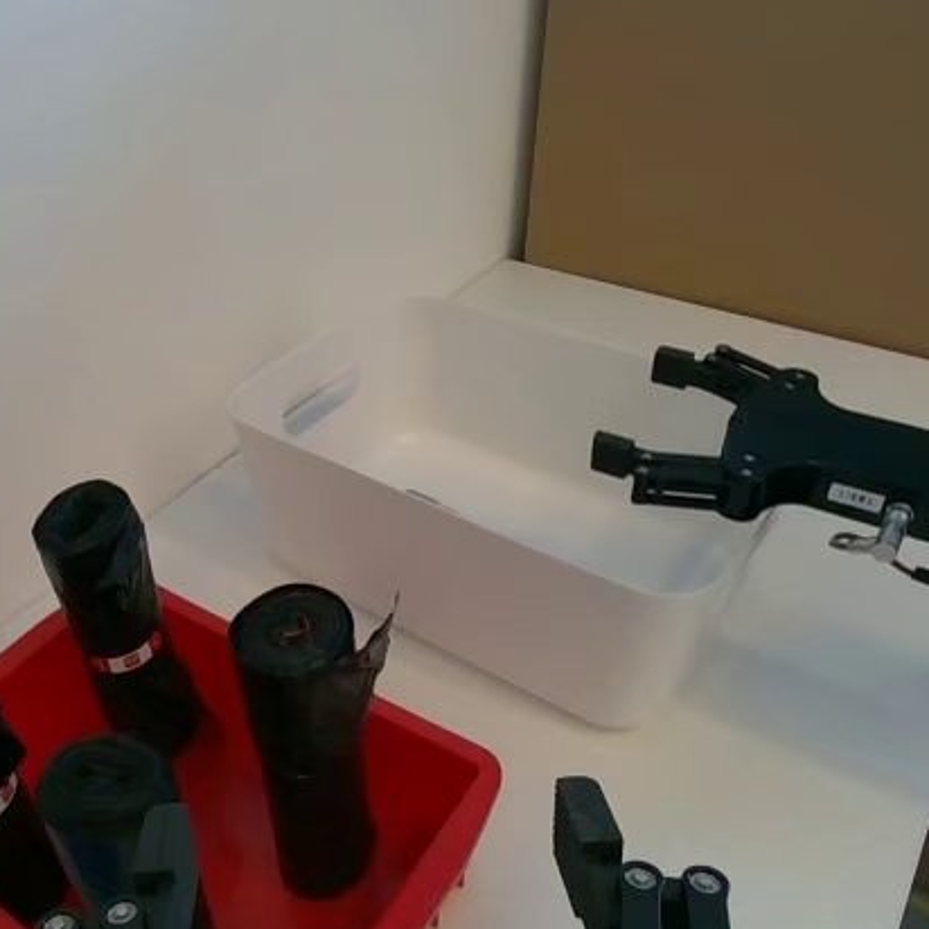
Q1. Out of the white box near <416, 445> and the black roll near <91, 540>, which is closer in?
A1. The black roll.

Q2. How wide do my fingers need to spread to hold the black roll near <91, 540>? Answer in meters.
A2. ~0.039 m.

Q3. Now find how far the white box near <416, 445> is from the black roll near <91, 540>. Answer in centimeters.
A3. ~35.2 cm.

